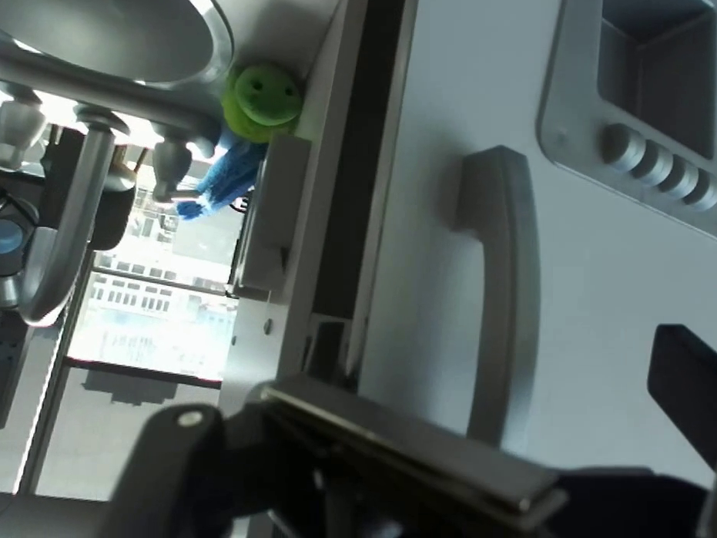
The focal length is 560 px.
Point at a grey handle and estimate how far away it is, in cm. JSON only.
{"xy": [58, 243], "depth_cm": 37.3}
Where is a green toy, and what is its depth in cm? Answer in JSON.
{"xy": [260, 95], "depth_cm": 31.0}
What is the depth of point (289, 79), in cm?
31.6
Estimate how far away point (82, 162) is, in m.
0.386
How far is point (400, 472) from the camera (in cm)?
8.6
